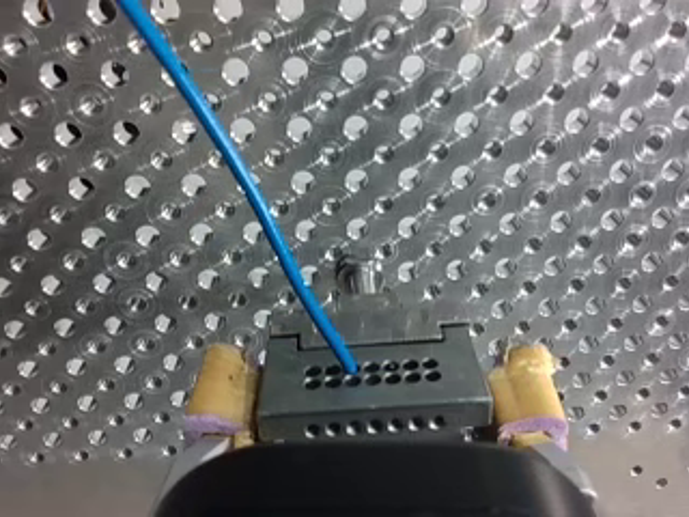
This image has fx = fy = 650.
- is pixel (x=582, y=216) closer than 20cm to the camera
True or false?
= False
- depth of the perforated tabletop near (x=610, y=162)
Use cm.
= 24.0
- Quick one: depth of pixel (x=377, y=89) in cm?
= 22.6
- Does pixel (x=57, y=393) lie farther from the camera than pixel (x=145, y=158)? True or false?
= True
